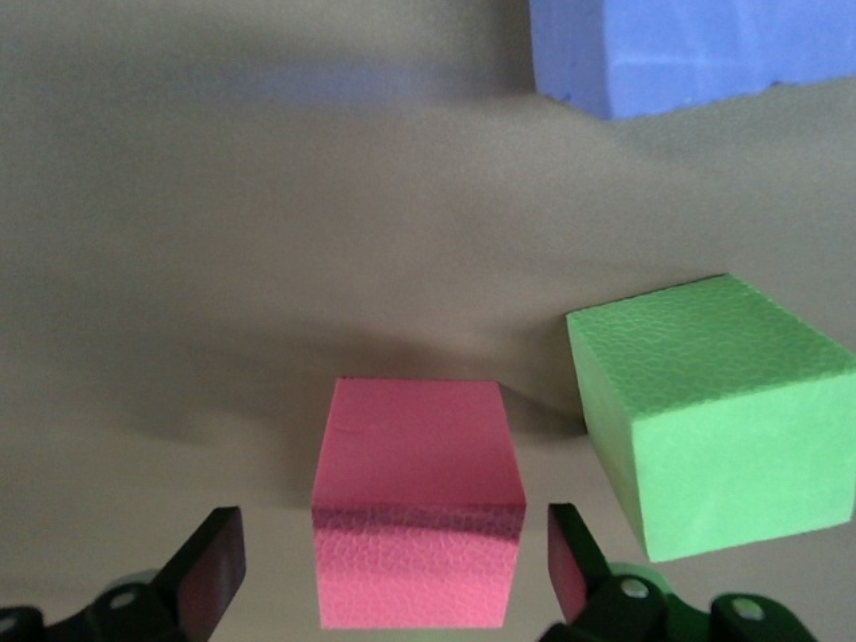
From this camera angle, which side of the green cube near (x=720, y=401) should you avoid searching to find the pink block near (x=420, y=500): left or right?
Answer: Right.
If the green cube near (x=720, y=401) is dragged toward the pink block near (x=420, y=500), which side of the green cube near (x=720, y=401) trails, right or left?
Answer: Right.
